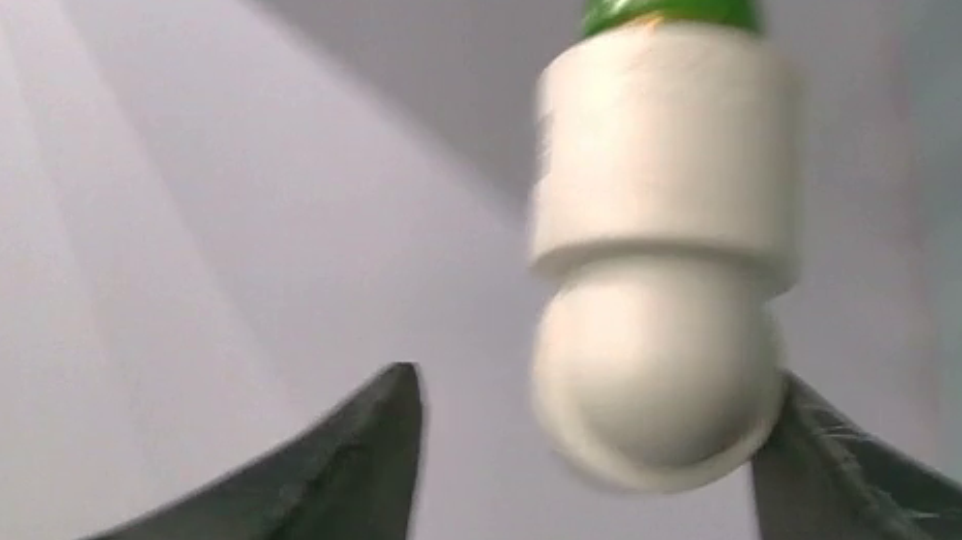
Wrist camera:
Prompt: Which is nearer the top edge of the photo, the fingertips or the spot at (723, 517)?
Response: the fingertips

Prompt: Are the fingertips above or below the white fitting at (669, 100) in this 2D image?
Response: below

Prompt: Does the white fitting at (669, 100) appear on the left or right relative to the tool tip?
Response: right

